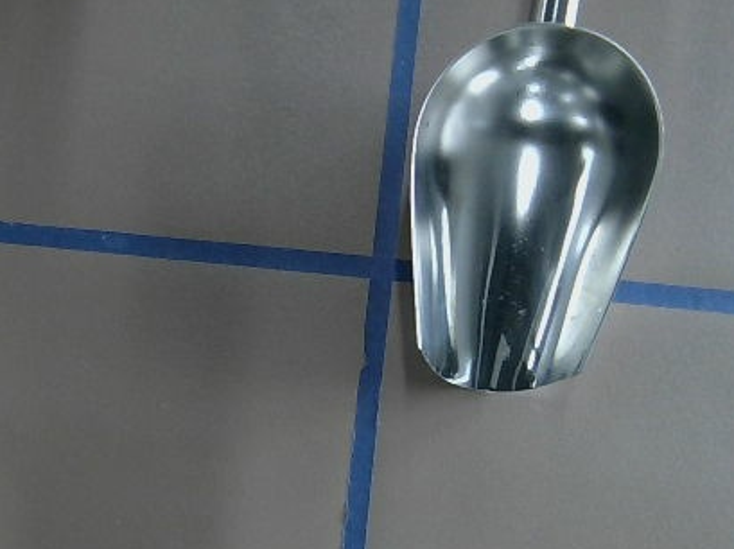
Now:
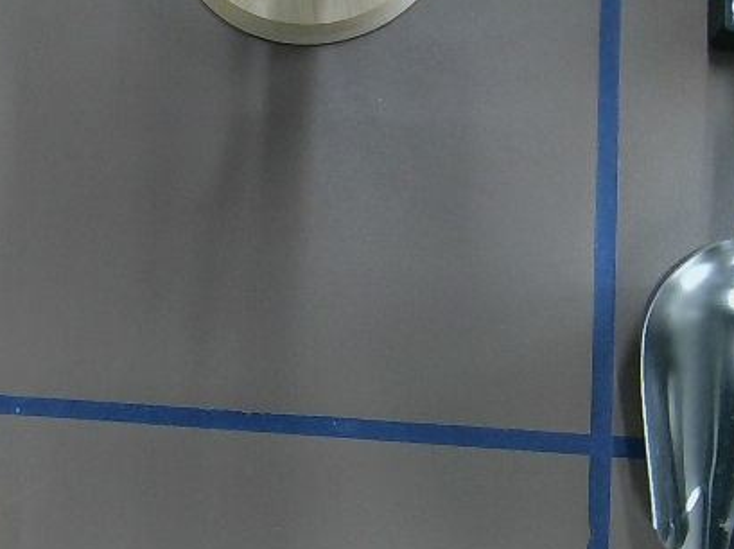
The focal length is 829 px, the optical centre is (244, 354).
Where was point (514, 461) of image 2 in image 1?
[290, 283]
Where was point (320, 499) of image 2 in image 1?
[84, 318]
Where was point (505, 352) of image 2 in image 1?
[290, 167]
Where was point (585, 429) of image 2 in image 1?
[368, 250]
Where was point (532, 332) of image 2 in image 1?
[320, 146]
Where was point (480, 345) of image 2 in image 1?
[264, 158]
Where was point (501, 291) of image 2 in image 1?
[291, 101]
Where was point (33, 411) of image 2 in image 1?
out of view
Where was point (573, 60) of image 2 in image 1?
out of view
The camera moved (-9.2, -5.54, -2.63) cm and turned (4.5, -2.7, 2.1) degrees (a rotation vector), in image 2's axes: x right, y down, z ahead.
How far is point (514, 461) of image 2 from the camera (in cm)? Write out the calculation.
In image 1: (290, 283)
Lens distortion: small
Corrected for the turn = (290, 283) rotated by (-4.5, 2.7, -2.1) degrees = (328, 346)
Disparity in x = 328 - 514 = -186 px
Pixels from centre = 328 - 244 = 84 px
Depth = (focal length × move right - pixels from centre × move ahead) / disparity = (829 × (-9.2) - 84 × (-2.63)) / (-186) = (-7626.8 - (-220.92)) / (-186) = -7405.88 / (-186) = 39.8 cm
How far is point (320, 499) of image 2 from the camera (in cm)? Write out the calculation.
In image 1: (84, 318)
Lens distortion: small
Corrected for the turn = (84, 318) rotated by (-4.5, 2.7, -2.1) degrees = (124, 388)
Disparity in x = 124 - 320 = -196 px
Pixels from centre = 124 - 244 = -120 px
Depth = (focal length × move right - pixels from centre × move ahead) / disparity = (829 × (-9.2) - (-120) × (-2.63)) / (-196) = (-7626.8 - 315.6) / (-196) = -7942.4 / (-196) = 40.5 cm
